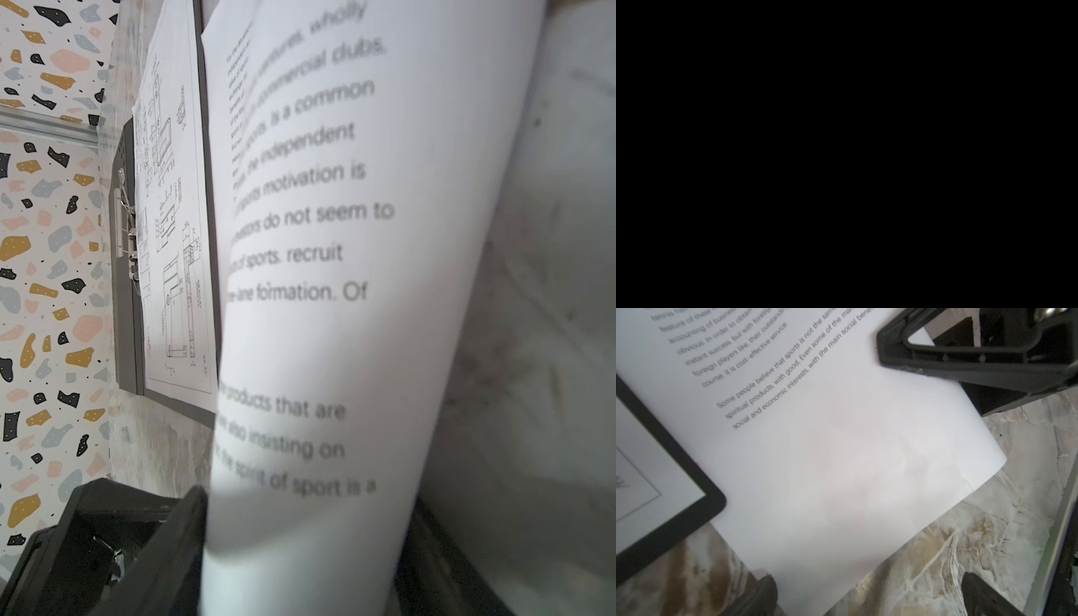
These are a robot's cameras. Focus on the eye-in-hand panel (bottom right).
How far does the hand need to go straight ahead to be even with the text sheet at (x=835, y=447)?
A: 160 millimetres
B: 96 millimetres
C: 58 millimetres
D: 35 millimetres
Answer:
D: 35 millimetres
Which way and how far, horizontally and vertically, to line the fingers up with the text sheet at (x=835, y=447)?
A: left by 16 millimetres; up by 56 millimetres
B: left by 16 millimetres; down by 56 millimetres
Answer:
A: left by 16 millimetres; up by 56 millimetres
